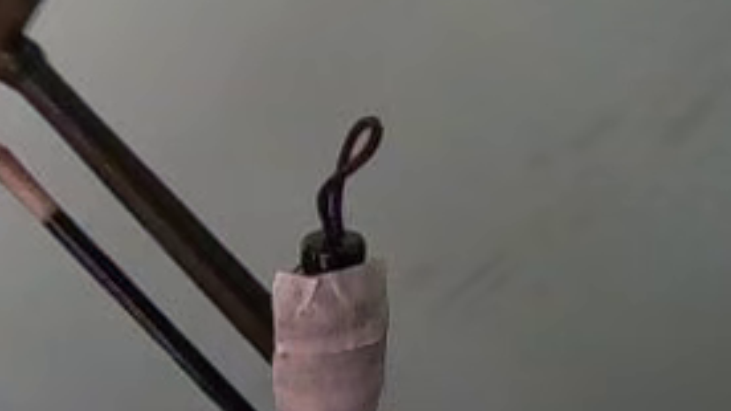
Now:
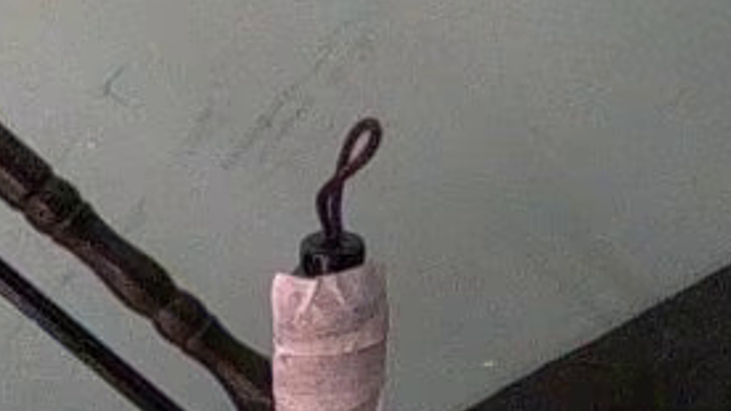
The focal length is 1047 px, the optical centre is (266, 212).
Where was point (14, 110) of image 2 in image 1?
[237, 235]
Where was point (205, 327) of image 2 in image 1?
out of view
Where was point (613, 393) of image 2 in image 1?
out of view
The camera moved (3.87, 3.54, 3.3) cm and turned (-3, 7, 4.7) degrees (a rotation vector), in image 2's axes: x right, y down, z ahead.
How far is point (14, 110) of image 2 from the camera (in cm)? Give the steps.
Same point in image 1: (237, 235)
Lens distortion: small
Without the rotation = (237, 235) rotated by (3, -7, -4.7) degrees = (108, 188)
Parallax in x = 108 − 14 = 94 px
Pixels from centre = 108 − 266 = -158 px
Depth = (focal length × move right − pixels from centre × move ahead) / parallax = (1047 × 3.87 − (-158) × 3.3) / 94 = (4051.89 − (-521.4)) / 94 = 4573.29 / 94 = 48.7 cm
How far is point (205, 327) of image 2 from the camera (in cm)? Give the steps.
Same point in image 1: out of view, so can't triangulate
Estimated depth ≈ 25.3 cm
